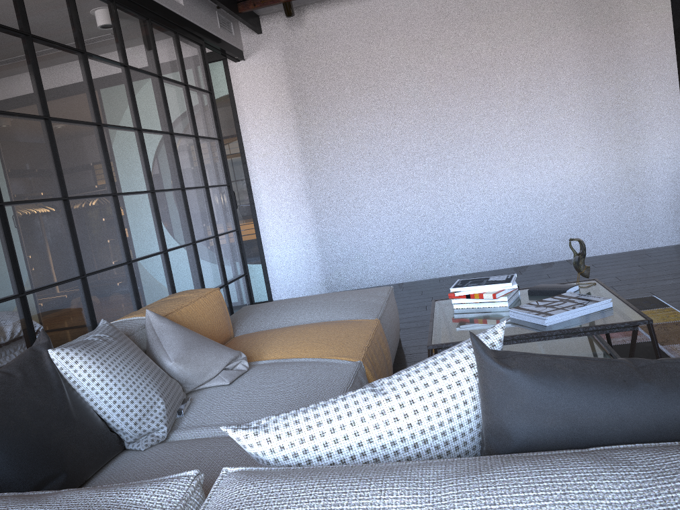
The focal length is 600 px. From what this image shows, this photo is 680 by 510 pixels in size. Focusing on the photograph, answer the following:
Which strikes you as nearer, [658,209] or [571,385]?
[571,385]

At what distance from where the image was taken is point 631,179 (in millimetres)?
5309

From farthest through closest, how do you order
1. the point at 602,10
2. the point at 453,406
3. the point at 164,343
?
the point at 602,10, the point at 164,343, the point at 453,406

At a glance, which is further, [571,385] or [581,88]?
[581,88]

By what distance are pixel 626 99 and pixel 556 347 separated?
3.58 m

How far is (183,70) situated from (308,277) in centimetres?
239

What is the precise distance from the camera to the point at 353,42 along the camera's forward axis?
5.56 m

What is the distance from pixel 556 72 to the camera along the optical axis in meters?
5.29

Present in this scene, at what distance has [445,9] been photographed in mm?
5376

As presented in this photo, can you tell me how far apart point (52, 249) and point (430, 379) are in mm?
2252

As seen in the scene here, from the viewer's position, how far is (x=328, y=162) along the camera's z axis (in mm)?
5758

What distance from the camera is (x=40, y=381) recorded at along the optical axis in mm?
1542

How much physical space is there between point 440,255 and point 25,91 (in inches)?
155

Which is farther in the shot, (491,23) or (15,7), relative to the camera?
(491,23)

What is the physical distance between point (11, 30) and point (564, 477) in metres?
2.85

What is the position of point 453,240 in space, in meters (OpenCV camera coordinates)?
(1.08, -0.14, 5.66)

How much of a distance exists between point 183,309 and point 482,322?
1.29 meters

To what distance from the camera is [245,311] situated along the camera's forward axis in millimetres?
3613

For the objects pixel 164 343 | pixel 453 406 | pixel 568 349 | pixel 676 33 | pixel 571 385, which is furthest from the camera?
pixel 676 33

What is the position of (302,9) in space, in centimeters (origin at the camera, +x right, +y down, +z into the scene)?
(-35, -230, 560)

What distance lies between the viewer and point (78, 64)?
3069mm

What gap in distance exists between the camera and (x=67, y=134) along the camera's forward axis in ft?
9.49

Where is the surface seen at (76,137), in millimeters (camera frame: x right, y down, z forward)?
(-1308, -583, 2956)
